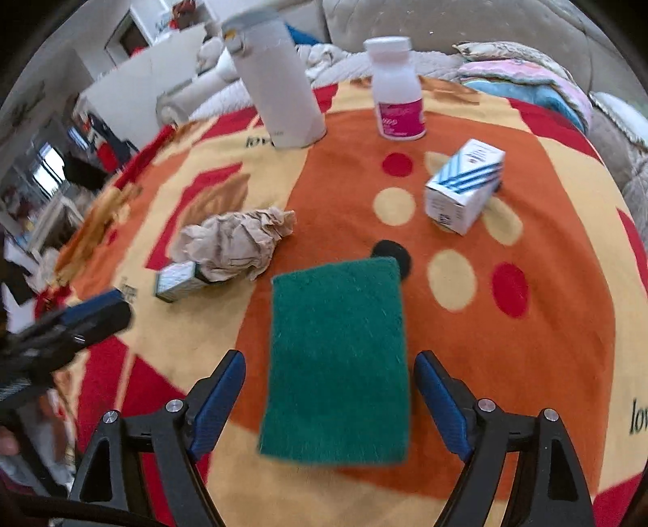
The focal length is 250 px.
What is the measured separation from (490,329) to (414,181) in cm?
12.4

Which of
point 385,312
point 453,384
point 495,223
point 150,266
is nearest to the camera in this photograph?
point 453,384

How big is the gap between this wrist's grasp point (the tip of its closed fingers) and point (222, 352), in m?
0.075

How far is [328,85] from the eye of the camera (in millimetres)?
339

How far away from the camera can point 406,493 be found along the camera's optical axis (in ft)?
0.290

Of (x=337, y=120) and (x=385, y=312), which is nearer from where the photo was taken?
(x=385, y=312)

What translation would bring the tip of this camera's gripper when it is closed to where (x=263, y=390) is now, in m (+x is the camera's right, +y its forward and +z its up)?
(-0.038, 0.007, -0.024)

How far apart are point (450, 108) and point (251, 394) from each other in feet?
1.171

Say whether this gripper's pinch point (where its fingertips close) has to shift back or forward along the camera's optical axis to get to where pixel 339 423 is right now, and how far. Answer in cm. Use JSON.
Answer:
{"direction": "back", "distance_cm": 3.5}

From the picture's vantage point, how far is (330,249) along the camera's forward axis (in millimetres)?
167

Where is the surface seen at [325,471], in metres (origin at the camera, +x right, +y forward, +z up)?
(0.000, 0.105, -0.096)

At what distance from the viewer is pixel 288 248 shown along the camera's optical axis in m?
0.178

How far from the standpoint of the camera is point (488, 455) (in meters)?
0.046

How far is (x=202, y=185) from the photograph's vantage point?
271mm

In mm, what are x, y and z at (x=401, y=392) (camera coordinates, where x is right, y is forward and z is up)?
(31, 94, -43)

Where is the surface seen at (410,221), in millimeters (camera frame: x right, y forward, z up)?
(58, 159, 45)

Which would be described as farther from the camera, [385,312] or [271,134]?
[271,134]

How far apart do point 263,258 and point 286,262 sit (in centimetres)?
1.8

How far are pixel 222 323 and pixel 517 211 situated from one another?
0.750 ft

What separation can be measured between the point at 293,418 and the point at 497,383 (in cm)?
10.4

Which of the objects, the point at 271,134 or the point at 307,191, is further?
the point at 271,134

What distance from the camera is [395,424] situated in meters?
0.089

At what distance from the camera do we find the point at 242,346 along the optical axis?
0.500ft

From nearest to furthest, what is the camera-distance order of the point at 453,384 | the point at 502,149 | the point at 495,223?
the point at 453,384
the point at 495,223
the point at 502,149

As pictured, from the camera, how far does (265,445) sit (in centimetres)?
9.9

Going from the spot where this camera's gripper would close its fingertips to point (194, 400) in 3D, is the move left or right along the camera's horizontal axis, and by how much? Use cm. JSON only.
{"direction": "left", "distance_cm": 4.8}

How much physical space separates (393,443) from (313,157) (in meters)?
0.242
